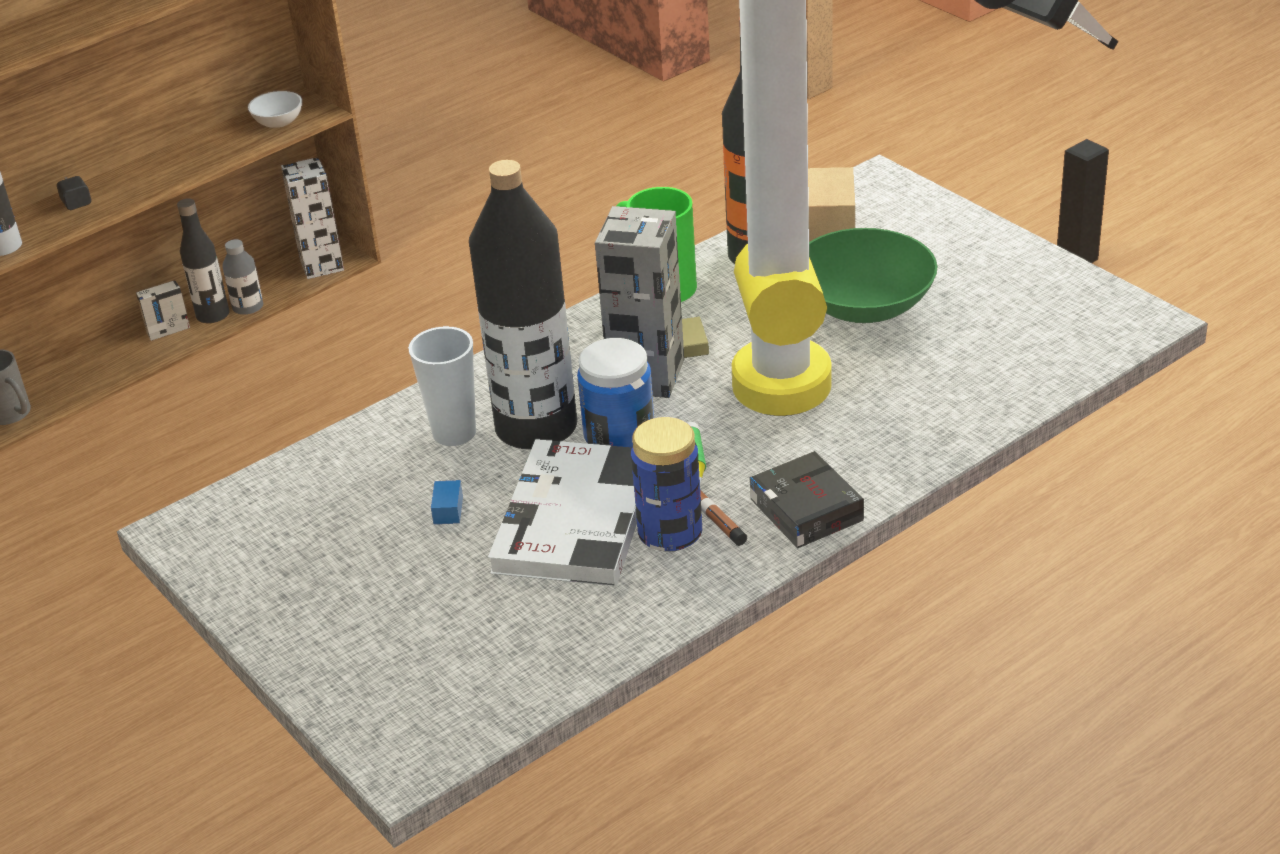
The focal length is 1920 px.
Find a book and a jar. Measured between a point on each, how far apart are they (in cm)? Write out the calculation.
Book: at (569, 515), depth ≈ 187.8 cm
Jar: at (614, 391), depth ≈ 192.9 cm
Difference in the image plane ≈ 12.9 cm
Depth difference = 192.9 - 187.8 = 5.1 cm
Straight-line distance = √(difference in the image plane² + depth difference²) = √(12.9² + 5.1²) = 13.9 cm
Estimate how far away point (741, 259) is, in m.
1.99
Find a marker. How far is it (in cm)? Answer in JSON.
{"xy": [722, 520], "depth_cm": 187.0}
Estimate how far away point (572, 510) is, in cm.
188.3
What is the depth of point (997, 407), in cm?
200.4
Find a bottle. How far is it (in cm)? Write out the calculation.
Pixel: (522, 314)
Edges: (478, 310), (564, 298)
Apparent size = √((564 - 478)² + (310 - 298)²) = 87 px
Physical size ≈ 8.6 cm
Distance = focal length · physical size / apparent size = 1920 · 8.6 / 87 = 189.8 cm
